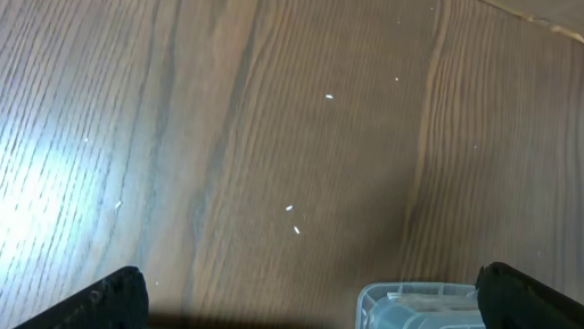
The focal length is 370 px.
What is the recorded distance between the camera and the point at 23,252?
0.940 feet

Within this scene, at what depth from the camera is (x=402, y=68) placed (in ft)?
1.229

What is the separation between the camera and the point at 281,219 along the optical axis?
1.096 feet

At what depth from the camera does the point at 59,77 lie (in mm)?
300

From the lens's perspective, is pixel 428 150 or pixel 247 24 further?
pixel 428 150

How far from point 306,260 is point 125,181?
0.168 meters

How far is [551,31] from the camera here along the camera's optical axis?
1.407ft

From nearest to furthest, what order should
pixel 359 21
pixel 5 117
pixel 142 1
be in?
1. pixel 5 117
2. pixel 142 1
3. pixel 359 21

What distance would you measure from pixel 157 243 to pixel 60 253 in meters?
0.070

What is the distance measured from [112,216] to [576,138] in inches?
20.05

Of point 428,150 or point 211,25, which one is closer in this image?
point 211,25

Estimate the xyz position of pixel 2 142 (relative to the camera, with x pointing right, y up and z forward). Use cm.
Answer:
(-21.9, 1.7, 28.8)

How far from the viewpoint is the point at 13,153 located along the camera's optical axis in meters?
0.289

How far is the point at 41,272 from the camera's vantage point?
0.288 metres

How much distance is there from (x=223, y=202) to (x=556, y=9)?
0.420m

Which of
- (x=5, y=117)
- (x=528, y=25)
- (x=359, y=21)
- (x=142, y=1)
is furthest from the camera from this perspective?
(x=528, y=25)

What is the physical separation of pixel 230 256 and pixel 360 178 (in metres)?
0.139

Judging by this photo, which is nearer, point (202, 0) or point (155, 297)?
point (155, 297)

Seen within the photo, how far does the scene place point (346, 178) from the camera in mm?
352

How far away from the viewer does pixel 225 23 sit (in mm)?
335

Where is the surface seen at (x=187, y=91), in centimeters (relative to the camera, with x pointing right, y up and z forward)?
(-9.0, 6.3, 32.3)

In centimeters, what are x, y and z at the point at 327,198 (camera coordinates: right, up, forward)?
(3.3, -3.2, 34.5)

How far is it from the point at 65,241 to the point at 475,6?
46.5 centimetres
